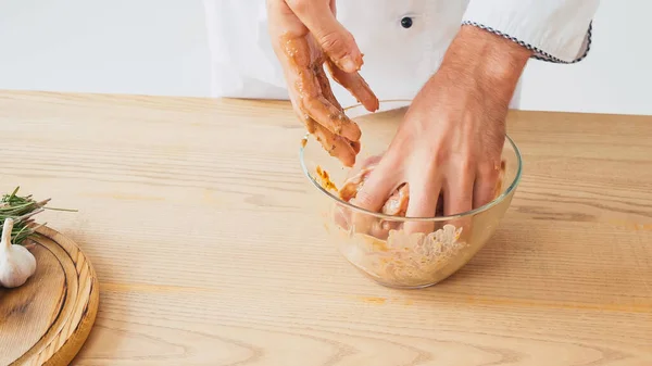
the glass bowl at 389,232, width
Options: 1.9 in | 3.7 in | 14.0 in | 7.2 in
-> 7.2 in
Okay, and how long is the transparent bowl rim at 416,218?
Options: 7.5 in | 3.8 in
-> 7.5 in
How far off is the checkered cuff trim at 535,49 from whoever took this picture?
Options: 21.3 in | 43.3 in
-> 43.3 in
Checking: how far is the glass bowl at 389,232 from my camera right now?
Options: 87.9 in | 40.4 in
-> 40.4 in
